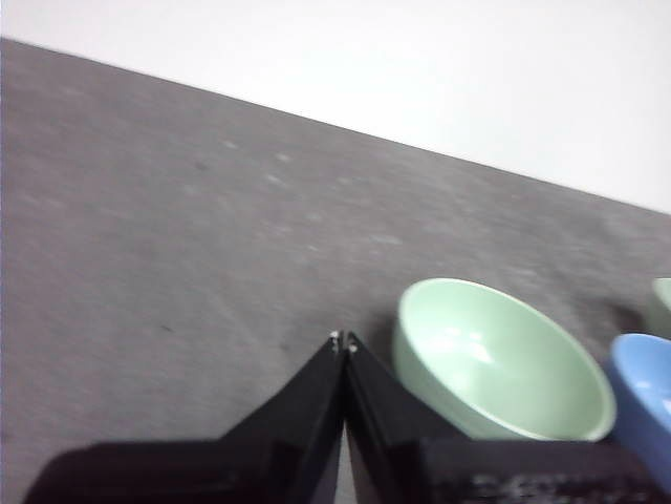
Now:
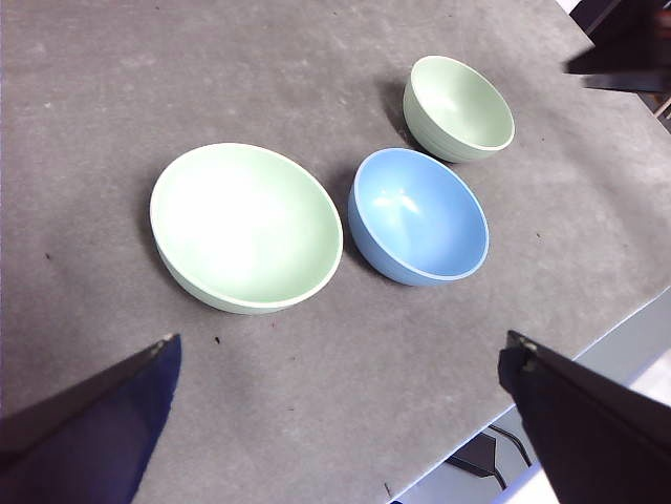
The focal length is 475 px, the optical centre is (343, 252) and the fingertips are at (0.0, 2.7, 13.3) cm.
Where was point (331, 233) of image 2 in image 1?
[592, 394]
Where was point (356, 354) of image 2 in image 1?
out of view
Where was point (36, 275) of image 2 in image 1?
[271, 358]
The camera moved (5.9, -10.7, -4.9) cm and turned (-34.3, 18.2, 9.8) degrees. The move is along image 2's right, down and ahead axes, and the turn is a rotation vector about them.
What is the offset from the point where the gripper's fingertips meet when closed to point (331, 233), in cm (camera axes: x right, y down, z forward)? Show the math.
In image 1: (592, 394)
Lens distortion: small
Without the rotation = (592, 394) rotated by (34.3, -18.2, -9.8) degrees = (418, 71)
Parallax in y = 71 - 233 = -162 px
Pixels from centre = 71 - 252 = -181 px
Depth = (focal length * move down - pixels from centre * move ahead) / parallax = (475 * (-10.7) - (-181) * (-4.9)) / (-162) = (-5082.5 - 886.9) / (-162) = -5969.4 / (-162) = 36.8 cm
Right of the camera = (x - centre x) * depth / focal length = (331 - 343) * 36.8 / 475 = -0.9 cm
Down from the camera = (y - centre y) * depth / focal length = (233 - 252) * 36.8 / 475 = -1.5 cm
Offset = (right, down, depth) - fingertips = (-0.9, -1.5, 36.8) - (0.0, 2.7, 13.3) = (-0.9, -4.2, 23.5) cm
Between the fingers? no
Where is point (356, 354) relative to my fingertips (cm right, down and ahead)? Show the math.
In image 1: out of view, so can't triangulate
Depth ~ 38.4 cm
Right of the camera = (x - centre x) * depth / focal length = (356 - 343) * 38.4 / 475 = 1.1 cm
Down from the camera = (y - centre y) * depth / focal length = (354 - 252) * 38.4 / 475 = 8.2 cm
Offset = (right, down, depth) - fingertips = (1.1, 8.2, 38.4) - (0.0, 2.7, 13.3) = (1.1, 5.5, 25.1) cm
Between the fingers? no
